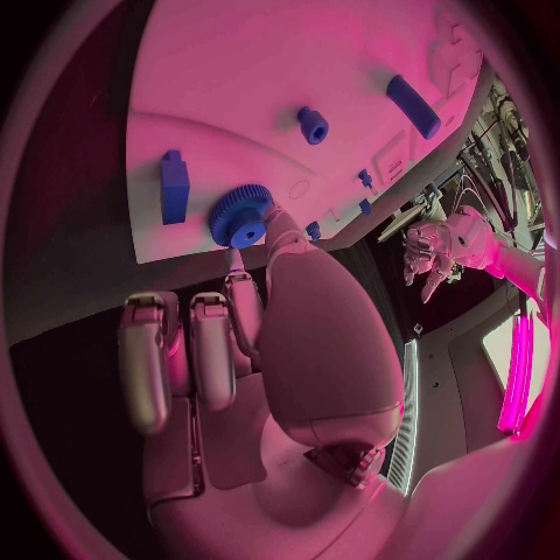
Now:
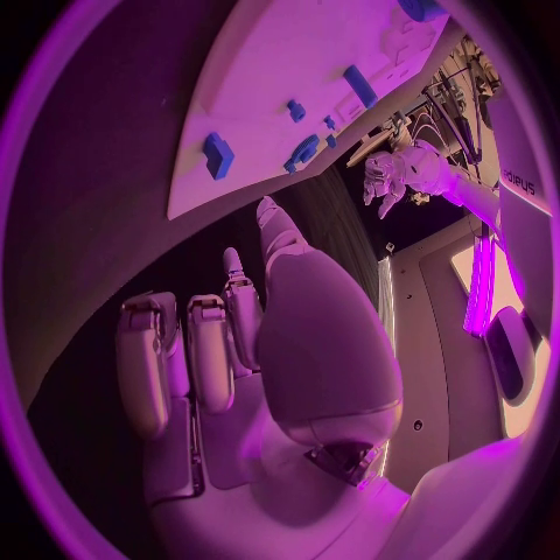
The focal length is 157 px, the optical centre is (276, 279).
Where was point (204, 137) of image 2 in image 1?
[159, 156]
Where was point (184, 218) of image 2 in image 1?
[166, 268]
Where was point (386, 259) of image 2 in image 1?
[413, 342]
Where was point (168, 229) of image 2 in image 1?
[145, 275]
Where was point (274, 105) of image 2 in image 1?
[274, 110]
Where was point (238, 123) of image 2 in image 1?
[218, 141]
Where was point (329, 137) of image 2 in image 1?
[363, 201]
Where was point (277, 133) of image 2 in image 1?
[292, 177]
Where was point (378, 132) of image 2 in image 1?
[410, 207]
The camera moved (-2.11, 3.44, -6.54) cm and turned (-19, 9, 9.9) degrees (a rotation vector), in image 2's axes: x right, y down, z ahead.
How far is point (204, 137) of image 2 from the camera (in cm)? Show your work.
Match in image 1: (159, 156)
Lens distortion: too large to triangulate
Depth by eye ≈ 9.5 cm
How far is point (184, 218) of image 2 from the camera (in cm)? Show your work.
Match in image 1: (166, 268)
Lens distortion: too large to triangulate
Depth by eye ≈ 18.3 cm
